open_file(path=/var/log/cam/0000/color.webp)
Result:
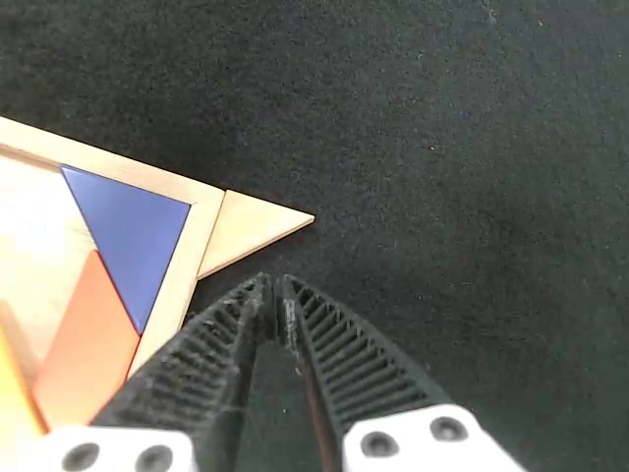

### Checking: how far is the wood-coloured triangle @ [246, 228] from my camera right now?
16.7 cm

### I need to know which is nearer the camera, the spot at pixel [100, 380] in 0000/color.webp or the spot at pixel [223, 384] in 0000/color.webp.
the spot at pixel [223, 384] in 0000/color.webp

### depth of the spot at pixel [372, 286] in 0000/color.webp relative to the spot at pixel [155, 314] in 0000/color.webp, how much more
2.3 cm

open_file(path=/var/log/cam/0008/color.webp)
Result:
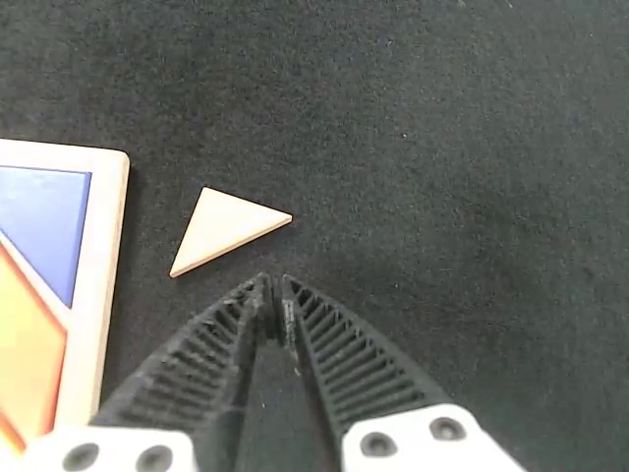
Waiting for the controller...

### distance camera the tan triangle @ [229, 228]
16.6 cm

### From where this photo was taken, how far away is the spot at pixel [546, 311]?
18.8 cm

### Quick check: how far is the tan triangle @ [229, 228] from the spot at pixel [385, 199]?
6.7 cm

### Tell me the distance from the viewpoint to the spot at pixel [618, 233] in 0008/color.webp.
20.4 cm

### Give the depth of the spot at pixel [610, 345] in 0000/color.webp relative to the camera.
19.0 cm

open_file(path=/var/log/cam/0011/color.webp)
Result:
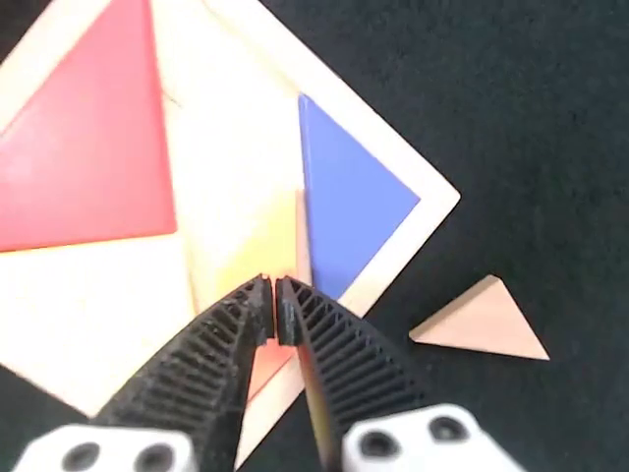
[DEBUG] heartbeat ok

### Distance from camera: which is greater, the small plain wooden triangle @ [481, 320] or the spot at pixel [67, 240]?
the small plain wooden triangle @ [481, 320]

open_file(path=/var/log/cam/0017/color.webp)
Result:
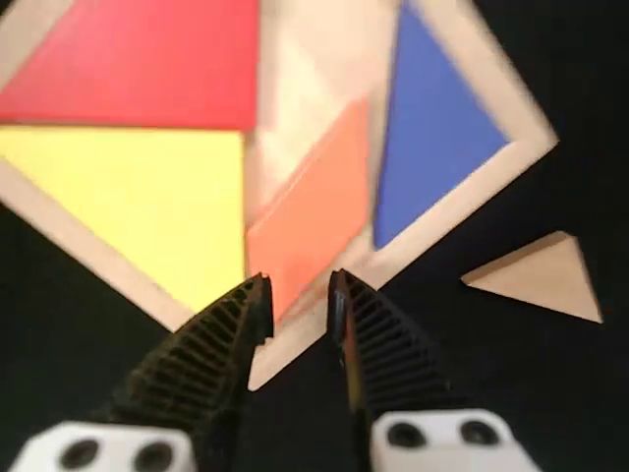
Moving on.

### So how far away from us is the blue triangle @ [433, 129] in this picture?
13.0 cm

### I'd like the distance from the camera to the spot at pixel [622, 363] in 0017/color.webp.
16.9 cm

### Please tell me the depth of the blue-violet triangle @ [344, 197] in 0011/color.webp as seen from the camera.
14.0 cm

